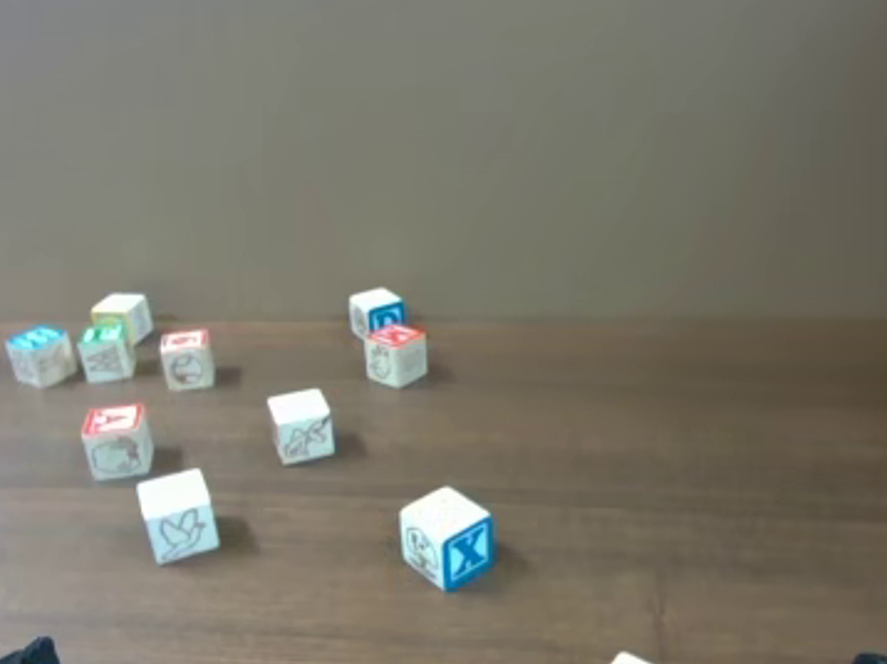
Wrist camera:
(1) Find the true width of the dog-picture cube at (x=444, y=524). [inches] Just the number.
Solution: 1.6
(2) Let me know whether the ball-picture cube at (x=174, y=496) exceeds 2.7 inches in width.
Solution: no
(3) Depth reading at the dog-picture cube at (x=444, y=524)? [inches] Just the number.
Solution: 13.6
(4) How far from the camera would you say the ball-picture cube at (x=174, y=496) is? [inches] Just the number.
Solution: 14.7
